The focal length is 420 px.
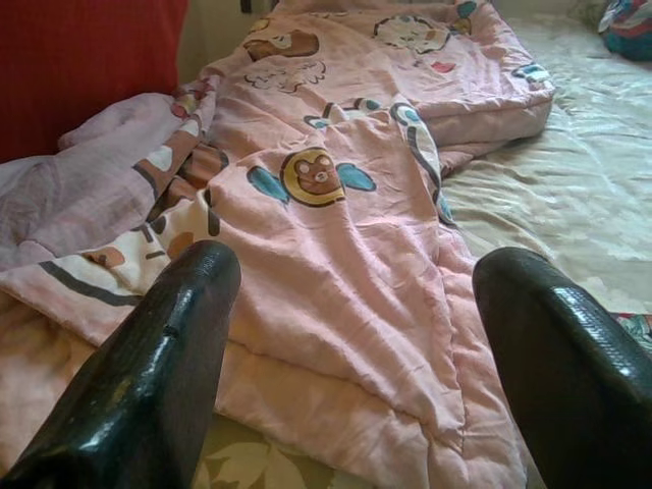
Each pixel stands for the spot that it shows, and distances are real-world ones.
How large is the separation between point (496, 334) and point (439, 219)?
14.47 inches

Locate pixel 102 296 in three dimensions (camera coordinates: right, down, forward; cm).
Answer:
(-16.5, 3.7, 30.3)

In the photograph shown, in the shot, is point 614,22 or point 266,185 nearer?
point 266,185

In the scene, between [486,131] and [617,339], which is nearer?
[617,339]

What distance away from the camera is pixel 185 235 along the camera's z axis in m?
0.350

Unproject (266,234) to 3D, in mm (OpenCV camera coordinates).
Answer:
(-50, -9, 343)

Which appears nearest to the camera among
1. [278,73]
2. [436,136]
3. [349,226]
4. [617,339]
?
[617,339]

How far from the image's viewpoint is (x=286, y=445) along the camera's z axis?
28.9cm

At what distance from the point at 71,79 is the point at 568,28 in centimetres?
127.7

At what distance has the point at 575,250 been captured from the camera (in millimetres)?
454

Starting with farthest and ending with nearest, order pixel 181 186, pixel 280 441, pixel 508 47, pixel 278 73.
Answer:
pixel 508 47, pixel 278 73, pixel 181 186, pixel 280 441

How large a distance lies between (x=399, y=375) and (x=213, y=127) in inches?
17.41

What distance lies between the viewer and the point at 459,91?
736 millimetres

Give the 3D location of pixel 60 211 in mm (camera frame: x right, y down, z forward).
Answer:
(-238, -31, 369)

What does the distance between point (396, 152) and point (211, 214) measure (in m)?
0.225

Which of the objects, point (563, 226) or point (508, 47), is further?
point (508, 47)

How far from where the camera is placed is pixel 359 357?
30.0cm

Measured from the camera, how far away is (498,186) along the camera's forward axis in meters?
0.542

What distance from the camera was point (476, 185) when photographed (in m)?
0.538

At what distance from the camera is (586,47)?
104.1cm

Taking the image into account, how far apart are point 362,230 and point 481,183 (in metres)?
0.233

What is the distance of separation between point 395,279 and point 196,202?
187mm

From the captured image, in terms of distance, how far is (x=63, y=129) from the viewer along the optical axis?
1.652 feet
